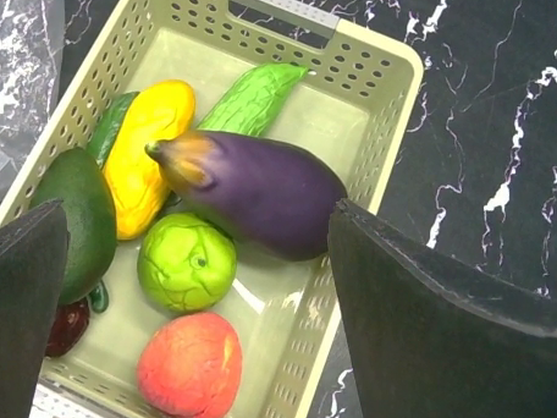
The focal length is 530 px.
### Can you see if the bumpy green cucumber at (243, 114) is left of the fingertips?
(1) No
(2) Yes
(1)

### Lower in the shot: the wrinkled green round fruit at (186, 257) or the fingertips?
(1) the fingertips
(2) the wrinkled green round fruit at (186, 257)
(2)

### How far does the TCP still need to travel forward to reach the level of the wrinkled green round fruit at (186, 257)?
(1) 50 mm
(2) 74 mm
(2)

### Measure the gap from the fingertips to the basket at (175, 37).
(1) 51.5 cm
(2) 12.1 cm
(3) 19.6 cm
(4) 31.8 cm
(4)

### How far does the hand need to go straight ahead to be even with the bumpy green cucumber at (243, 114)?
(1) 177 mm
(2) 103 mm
(1)

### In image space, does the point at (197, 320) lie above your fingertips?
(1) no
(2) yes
(1)

